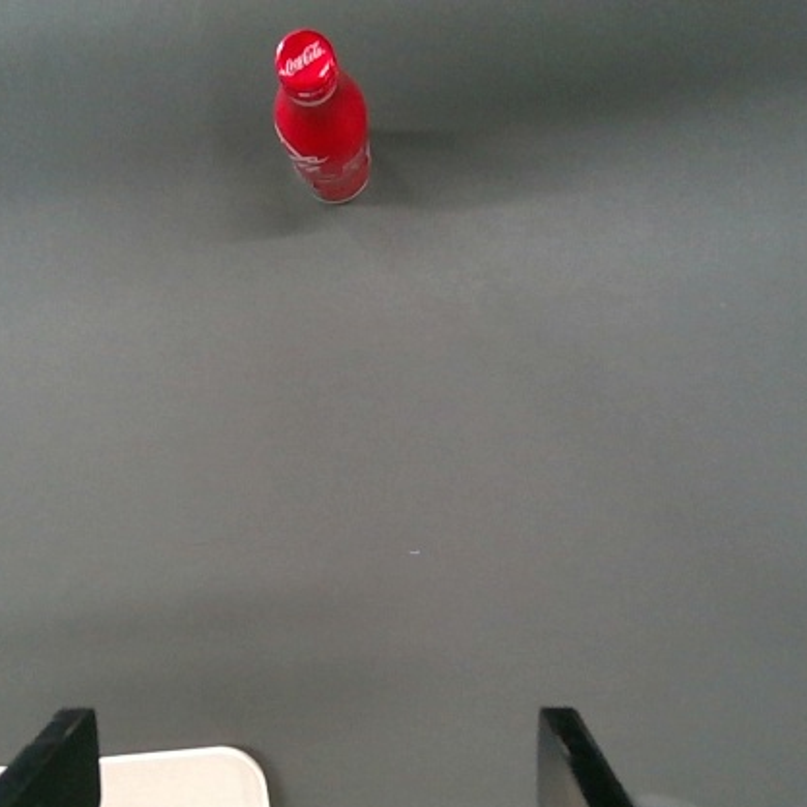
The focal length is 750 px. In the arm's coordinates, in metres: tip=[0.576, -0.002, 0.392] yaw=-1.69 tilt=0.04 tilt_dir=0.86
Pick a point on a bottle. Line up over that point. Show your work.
Bottle: at (320, 105)
Spot straight below the gripper: (362, 481)
Error right in the picture ~ -0.012 m
Error up in the picture ~ 0.206 m
Picture right, in the arm's axes = (cos(yaw), sin(yaw)) = (cos(-1.69), sin(-1.69)) = (-0.119, -0.993)
Picture up, in the arm's axes = (-sin(yaw), cos(yaw)) = (0.993, -0.119)
Move = error right * picture right + error up * picture up = -0.012 * (-0.119, -0.993) + 0.206 * (0.993, -0.119) = (0.206, -0.013) m
Goal = tip + move = (0.576, -0.002) + (0.206, -0.013) = (0.782, -0.015) m
Length of the move = sqrt(0.206**2 + (-0.013)**2) = 0.206 m
Lined up already (within 0.02 m)? 0.206 >= 0.02, so no
